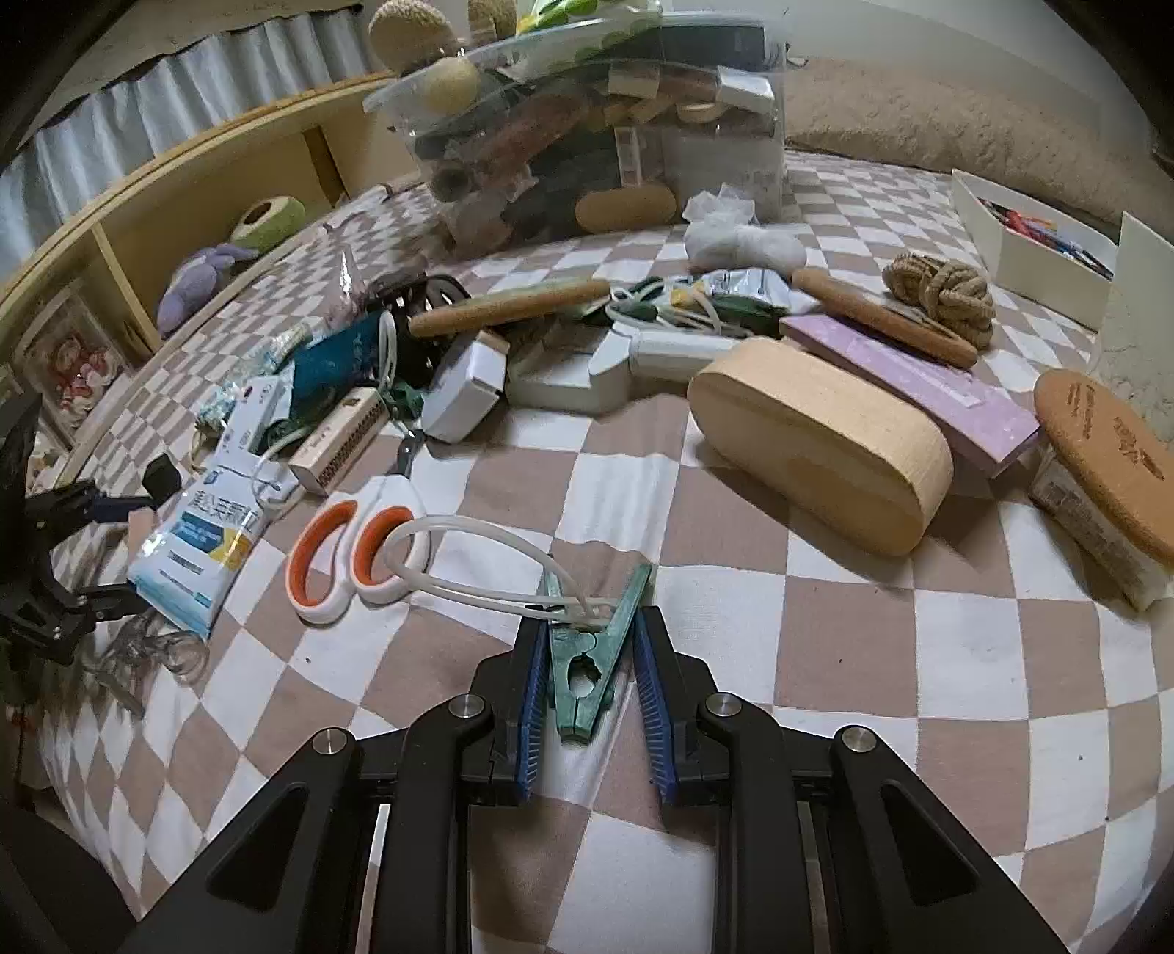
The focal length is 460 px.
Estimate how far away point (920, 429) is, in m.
0.10
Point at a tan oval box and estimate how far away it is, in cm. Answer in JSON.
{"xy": [821, 435], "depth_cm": 10.8}
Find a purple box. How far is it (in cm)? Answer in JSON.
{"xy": [968, 409], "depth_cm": 10.3}
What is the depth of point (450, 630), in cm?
12.8
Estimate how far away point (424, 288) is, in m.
0.23
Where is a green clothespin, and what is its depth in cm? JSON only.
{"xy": [577, 650], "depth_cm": 10.8}
